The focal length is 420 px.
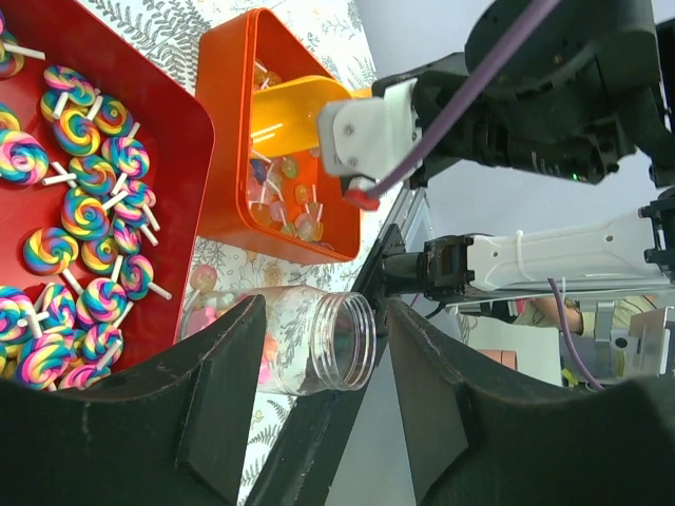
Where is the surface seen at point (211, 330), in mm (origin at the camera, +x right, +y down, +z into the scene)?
(-30, 19, 107)

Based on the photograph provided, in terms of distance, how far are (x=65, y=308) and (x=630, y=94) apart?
0.304 metres

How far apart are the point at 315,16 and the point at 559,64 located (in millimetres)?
431

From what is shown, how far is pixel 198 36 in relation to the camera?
1.117 feet

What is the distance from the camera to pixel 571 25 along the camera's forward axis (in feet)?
0.539

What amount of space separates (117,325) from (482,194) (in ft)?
2.384

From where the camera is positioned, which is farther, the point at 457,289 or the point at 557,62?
the point at 457,289

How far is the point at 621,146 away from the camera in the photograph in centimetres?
21.9

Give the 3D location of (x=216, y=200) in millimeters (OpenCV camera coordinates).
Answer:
(-80, -40, 296)

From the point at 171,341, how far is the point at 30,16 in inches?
7.01

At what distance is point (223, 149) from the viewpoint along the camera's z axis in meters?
0.300

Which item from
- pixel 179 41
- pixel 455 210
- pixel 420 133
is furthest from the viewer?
pixel 455 210

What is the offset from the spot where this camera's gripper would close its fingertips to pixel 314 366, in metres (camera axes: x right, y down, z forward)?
(-0.007, 0.046, 0.093)

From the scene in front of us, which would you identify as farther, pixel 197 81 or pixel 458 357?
pixel 197 81

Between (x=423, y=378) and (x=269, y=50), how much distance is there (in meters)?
0.369

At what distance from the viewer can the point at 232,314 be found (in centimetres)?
12.2

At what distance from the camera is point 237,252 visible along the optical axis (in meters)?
0.360

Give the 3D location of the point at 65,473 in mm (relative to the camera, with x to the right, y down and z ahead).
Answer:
(-28, 23, 44)

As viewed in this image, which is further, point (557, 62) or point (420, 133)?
point (420, 133)

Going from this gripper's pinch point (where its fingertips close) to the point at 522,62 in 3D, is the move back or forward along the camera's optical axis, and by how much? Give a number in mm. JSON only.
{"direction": "forward", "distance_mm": 24}

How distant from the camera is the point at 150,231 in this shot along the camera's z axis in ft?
0.879

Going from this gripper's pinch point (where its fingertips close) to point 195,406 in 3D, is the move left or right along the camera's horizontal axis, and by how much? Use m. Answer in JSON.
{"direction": "left", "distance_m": 0.023}

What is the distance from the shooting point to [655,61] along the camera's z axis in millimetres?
172

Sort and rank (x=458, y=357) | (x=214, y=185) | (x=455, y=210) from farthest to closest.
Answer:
(x=455, y=210) → (x=214, y=185) → (x=458, y=357)

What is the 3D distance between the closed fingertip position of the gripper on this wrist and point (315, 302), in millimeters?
109

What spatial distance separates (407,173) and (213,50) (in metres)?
0.207

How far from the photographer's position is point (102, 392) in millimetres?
64
